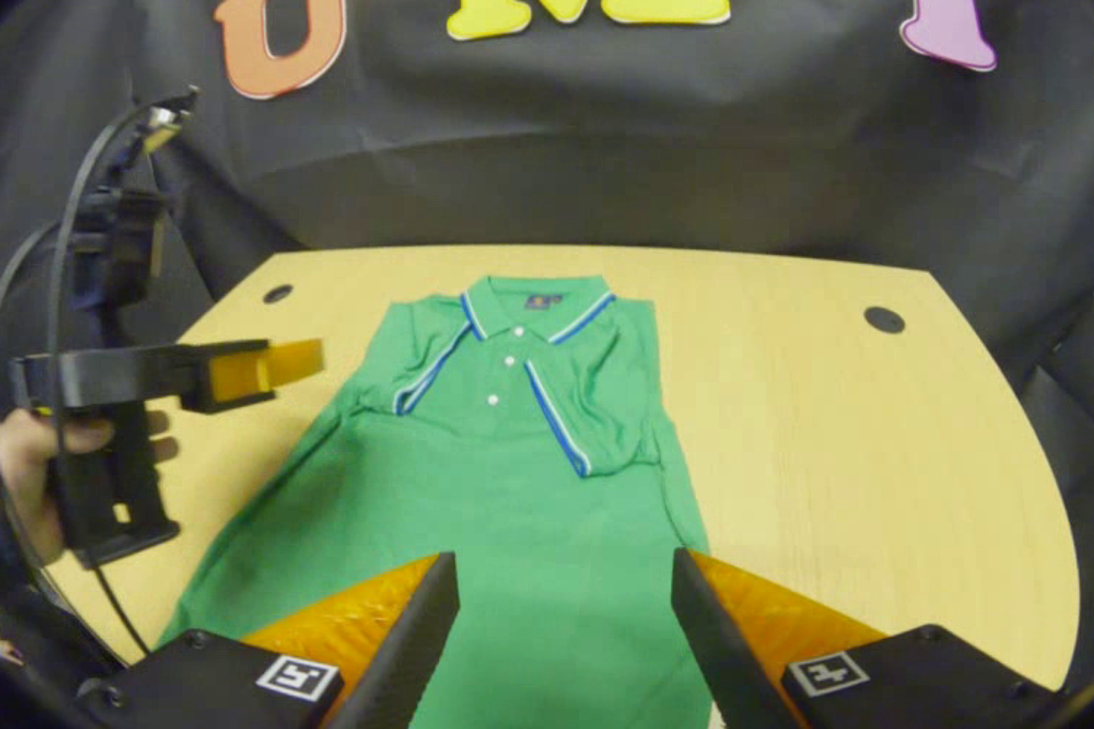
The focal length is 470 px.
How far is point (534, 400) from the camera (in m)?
0.417
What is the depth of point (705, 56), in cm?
42.0
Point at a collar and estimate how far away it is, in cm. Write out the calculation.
Location: (493, 308)
Edge pixels: (466, 310), (601, 310)
Size in pixels = 601 - 466 = 135 px
Actual size ~ 15.7 cm
Depth = focal length * actual size / size in pixels = 470 * 15.7 / 135 = 54.7 cm
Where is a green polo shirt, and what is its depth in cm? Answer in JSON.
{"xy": [487, 451], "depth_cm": 37.4}
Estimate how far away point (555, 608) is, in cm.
26.2
